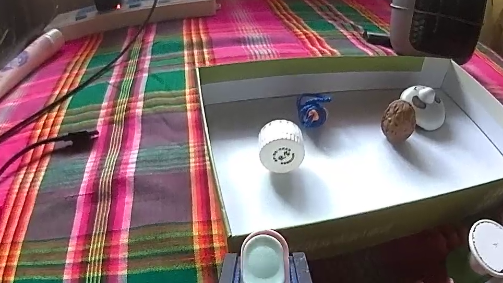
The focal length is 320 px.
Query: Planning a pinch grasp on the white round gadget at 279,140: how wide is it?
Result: The real-world width of the white round gadget at 279,140 is close to 2.6 cm.
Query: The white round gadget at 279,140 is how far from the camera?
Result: The z-distance from the camera to the white round gadget at 279,140 is 17.9 cm.
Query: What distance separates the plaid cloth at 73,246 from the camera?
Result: From the viewpoint of this photo, the plaid cloth at 73,246 is 15.8 cm away.
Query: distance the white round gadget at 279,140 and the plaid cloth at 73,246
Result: distance from the white round gadget at 279,140 to the plaid cloth at 73,246 is roughly 13.3 cm
